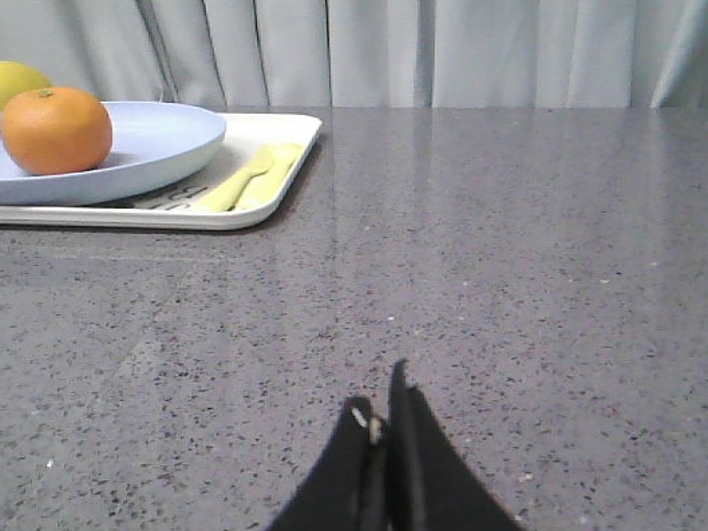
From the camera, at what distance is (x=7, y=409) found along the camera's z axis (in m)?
0.26

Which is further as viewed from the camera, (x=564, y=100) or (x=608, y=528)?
(x=564, y=100)

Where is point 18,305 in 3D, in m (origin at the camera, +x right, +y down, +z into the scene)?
(-0.166, 0.020, 0.334)

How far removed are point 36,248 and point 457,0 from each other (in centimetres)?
47.9

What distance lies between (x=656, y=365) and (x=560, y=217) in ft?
0.56

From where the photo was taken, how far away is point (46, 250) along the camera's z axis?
0.39m

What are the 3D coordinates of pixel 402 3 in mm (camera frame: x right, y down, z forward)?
(51, -275, 694)

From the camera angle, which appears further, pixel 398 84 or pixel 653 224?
pixel 398 84

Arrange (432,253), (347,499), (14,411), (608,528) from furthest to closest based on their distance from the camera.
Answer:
(432,253)
(14,411)
(608,528)
(347,499)

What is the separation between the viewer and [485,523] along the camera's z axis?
74 mm

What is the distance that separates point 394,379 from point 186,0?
59.6 centimetres

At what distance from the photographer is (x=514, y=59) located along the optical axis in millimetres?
705

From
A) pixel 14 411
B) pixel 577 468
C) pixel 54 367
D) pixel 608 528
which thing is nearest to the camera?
pixel 608 528

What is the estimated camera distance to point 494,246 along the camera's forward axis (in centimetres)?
38.9

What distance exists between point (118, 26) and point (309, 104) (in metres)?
0.22

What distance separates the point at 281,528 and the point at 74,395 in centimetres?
21.9

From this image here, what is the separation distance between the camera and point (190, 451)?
0.772ft

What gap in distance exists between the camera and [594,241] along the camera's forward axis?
0.39m

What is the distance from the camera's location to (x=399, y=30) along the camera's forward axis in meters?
0.71

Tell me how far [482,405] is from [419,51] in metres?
0.54

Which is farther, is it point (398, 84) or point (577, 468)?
point (398, 84)

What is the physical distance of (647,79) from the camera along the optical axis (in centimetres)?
70.7

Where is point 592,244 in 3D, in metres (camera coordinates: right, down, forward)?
(0.141, -0.013, 0.388)
